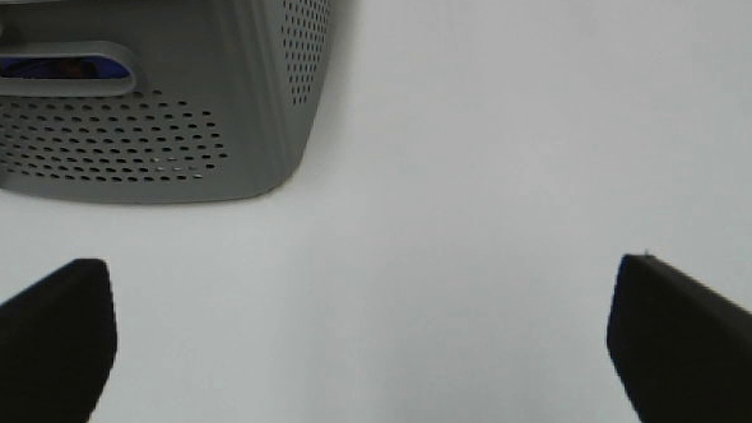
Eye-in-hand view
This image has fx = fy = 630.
Q1. I need the approach-axis distance from the fingertips to the grey perforated plastic basket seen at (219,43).
A1. 8.2 inches

Q2. Which direction and how far sideways to align the fingertips with the grey perforated plastic basket?
A2. left: 2.7 inches

